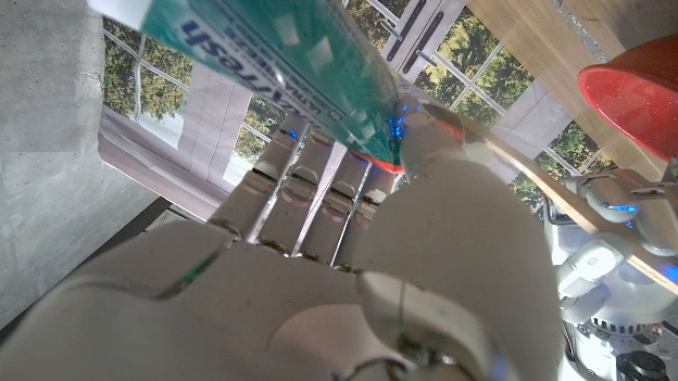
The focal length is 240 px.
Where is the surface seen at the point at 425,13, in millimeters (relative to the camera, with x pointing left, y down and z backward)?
(-182, -342, -513)

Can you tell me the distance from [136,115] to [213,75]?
288 mm

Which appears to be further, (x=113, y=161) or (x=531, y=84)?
(x=113, y=161)

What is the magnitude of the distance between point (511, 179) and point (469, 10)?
0.41 m

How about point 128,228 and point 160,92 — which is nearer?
point 160,92

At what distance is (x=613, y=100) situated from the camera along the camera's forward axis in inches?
9.94

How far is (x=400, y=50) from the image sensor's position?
550 mm

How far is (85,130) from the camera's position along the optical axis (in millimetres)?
765

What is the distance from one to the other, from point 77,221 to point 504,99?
1.48m

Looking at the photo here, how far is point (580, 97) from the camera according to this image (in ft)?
1.44

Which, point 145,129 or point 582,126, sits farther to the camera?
point 145,129

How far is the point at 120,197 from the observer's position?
1134 millimetres

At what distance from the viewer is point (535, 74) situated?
525mm

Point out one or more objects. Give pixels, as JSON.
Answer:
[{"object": "toothpaste", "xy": [288, 60]}]

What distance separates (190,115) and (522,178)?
3.074ft

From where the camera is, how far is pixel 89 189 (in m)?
0.93

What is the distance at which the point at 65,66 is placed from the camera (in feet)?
2.05

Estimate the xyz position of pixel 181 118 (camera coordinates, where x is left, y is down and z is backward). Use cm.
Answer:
(43.9, -18.5, -70.3)
